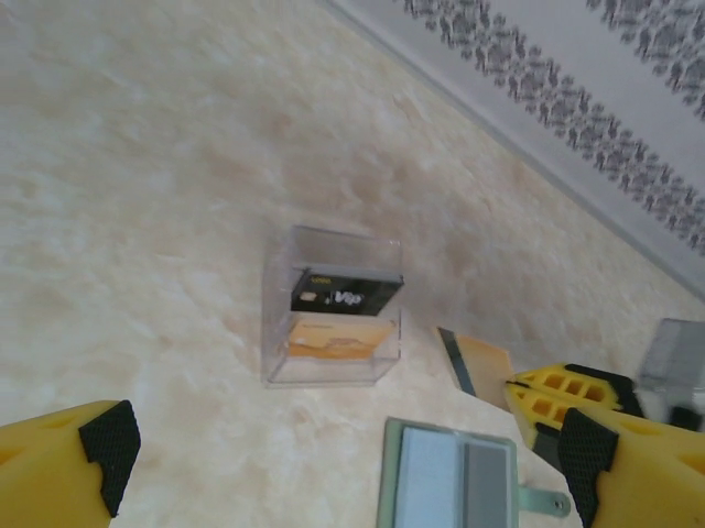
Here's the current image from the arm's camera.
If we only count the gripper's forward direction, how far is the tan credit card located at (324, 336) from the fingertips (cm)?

21.4 cm

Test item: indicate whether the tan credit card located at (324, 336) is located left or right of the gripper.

Left

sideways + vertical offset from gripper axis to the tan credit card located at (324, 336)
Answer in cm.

Left by 1.9 cm; down by 12.6 cm

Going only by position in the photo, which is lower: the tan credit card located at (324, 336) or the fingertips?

The fingertips

